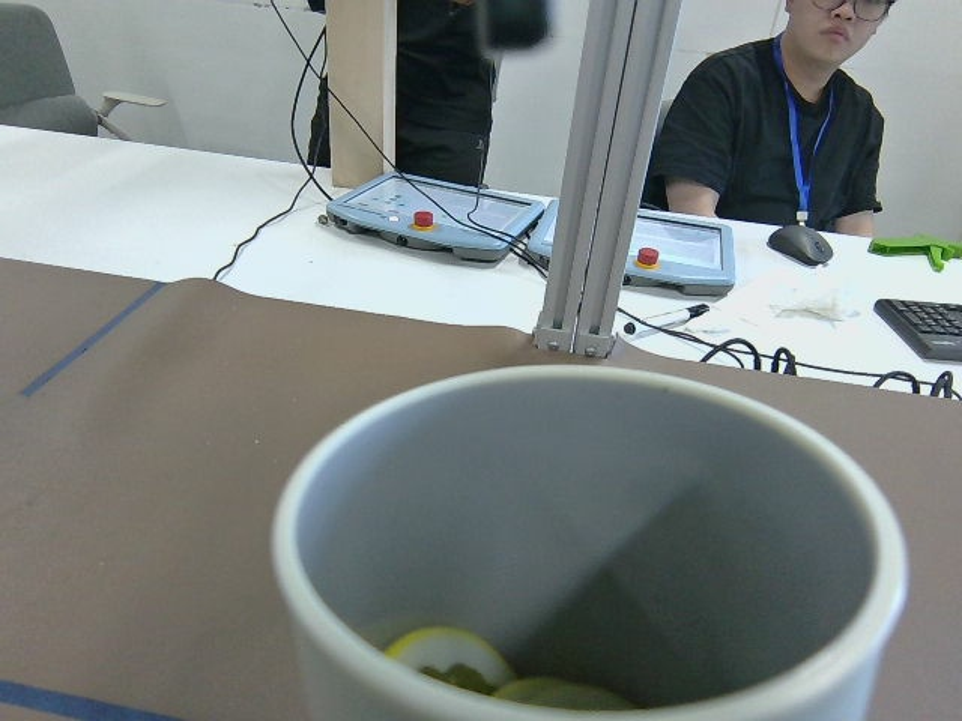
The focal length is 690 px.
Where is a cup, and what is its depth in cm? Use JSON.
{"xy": [650, 536], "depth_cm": 18.9}
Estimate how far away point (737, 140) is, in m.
1.350
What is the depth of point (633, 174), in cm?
52.2
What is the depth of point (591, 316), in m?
0.589
